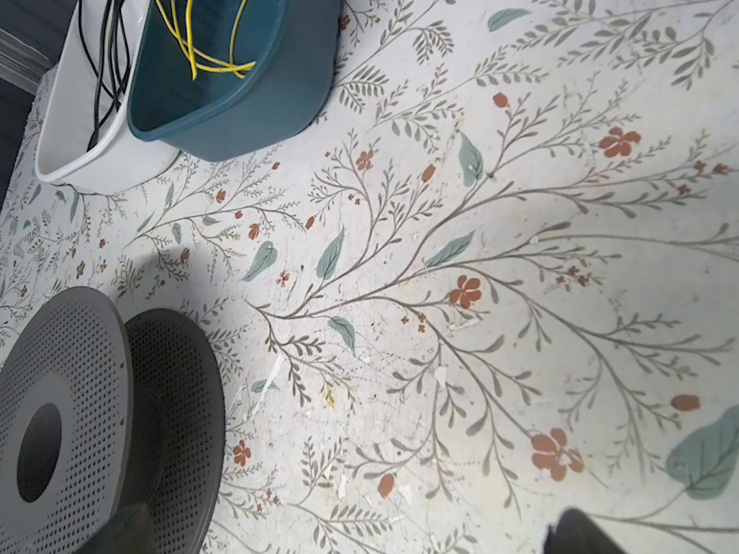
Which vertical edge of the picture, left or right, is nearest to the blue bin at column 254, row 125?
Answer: Left.
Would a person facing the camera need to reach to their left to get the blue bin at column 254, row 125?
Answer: No.
